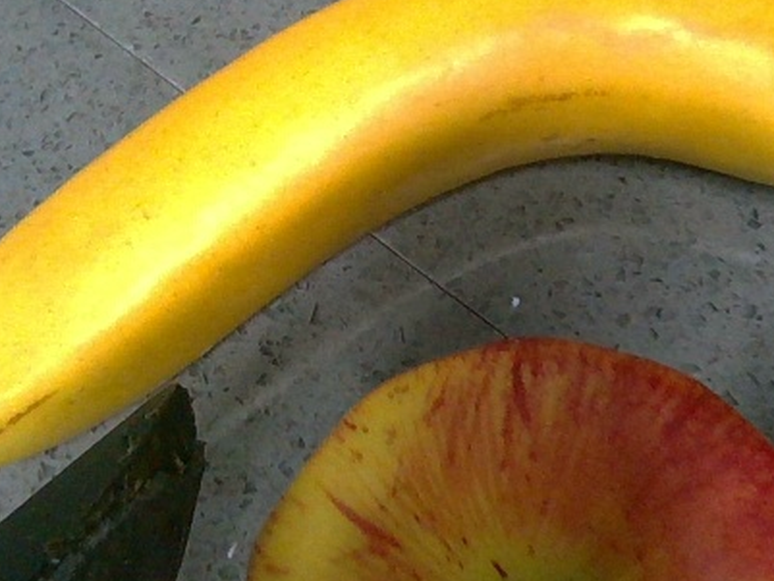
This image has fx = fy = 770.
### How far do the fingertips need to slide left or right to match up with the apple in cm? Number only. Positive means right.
+0.6

